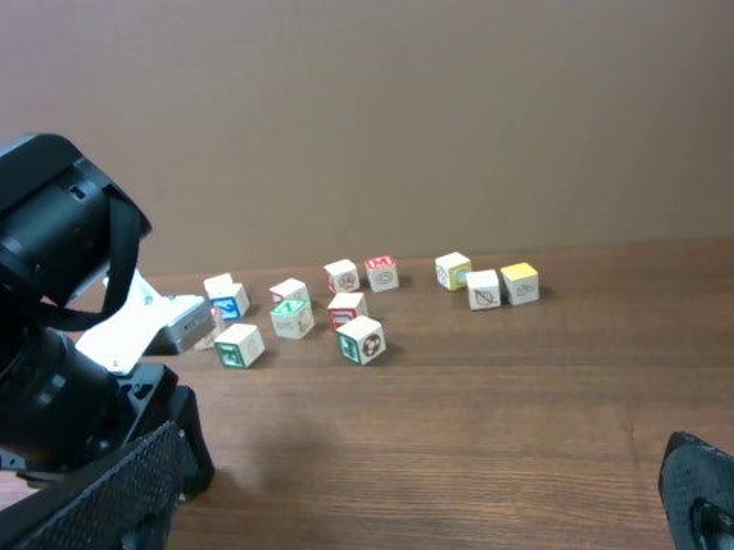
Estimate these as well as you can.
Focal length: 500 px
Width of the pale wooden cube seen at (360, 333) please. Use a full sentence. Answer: A gripper closing on the pale wooden cube seen at (360, 333) needs an opening of about 4.5 centimetres.
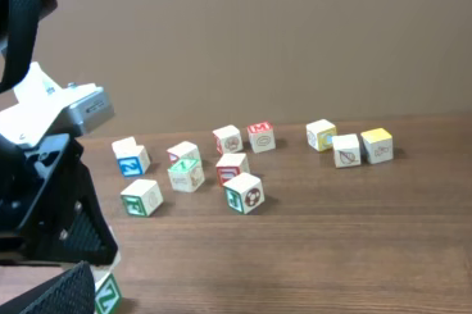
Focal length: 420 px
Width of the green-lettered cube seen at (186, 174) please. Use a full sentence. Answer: A gripper closing on the green-lettered cube seen at (186, 174) needs an opening of about 3.8 centimetres.
